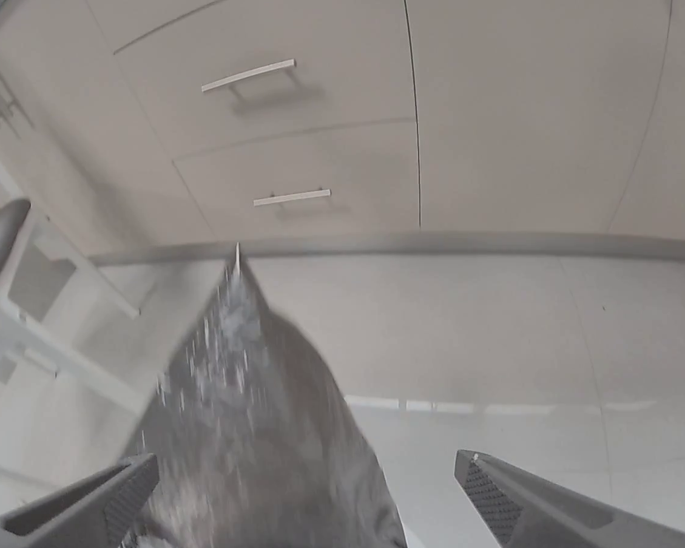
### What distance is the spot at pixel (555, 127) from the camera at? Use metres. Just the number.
0.411

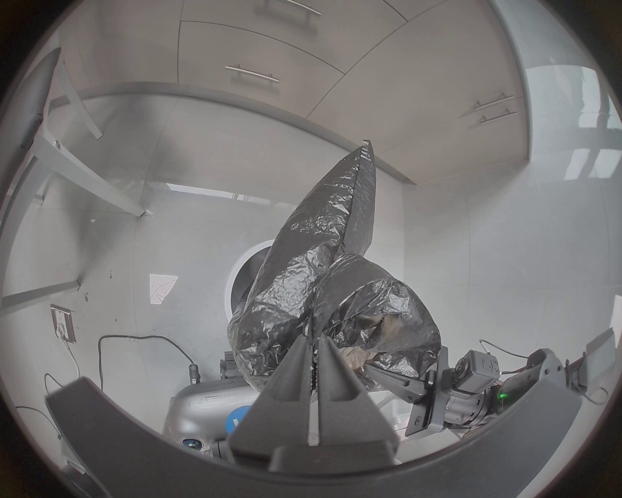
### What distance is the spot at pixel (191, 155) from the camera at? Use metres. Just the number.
0.424

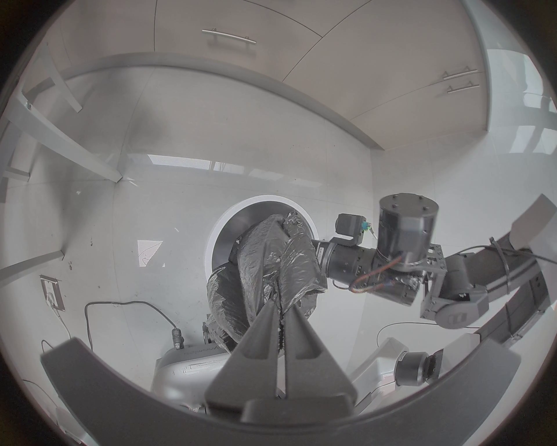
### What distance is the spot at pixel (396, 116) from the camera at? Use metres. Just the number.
0.485

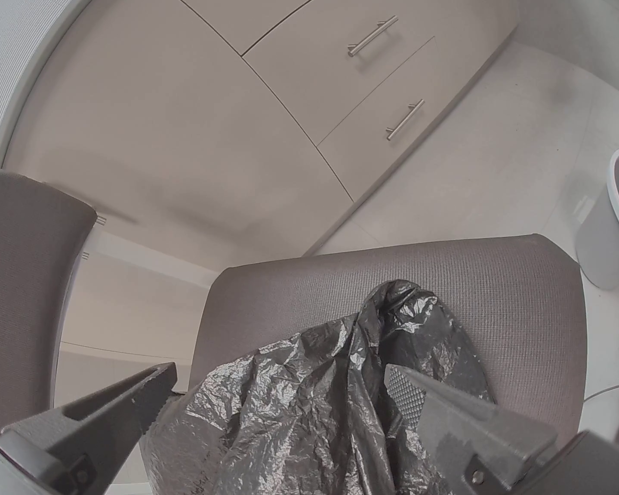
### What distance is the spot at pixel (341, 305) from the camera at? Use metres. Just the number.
0.176

